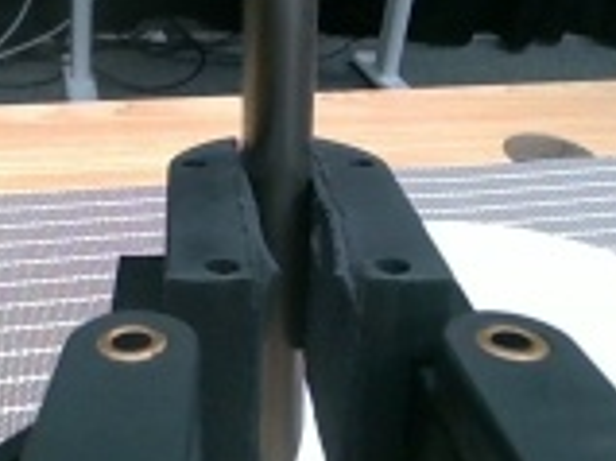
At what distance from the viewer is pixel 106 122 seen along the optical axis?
42.7 centimetres

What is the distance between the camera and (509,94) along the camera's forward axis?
1.722 ft

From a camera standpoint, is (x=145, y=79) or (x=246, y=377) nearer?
(x=246, y=377)

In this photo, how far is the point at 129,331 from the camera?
2.84 inches

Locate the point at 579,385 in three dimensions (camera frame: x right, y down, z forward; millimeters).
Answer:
(21, 12, 70)

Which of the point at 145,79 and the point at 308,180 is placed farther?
the point at 145,79

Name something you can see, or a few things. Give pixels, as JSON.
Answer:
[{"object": "white plate", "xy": [606, 358]}]

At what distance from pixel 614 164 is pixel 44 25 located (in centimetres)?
168.9

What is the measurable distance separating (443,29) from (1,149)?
6.833 feet

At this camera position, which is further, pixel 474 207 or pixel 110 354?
pixel 474 207

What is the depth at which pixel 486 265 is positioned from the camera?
0.348m

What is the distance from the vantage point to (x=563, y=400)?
0.068m

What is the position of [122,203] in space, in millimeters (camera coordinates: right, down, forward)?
(-83, -12, 369)

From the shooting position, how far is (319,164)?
105 millimetres

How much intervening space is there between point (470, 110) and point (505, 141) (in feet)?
0.117

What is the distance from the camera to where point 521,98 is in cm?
52.4

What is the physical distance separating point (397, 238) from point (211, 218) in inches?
0.75

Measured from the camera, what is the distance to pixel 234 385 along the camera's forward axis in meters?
0.080
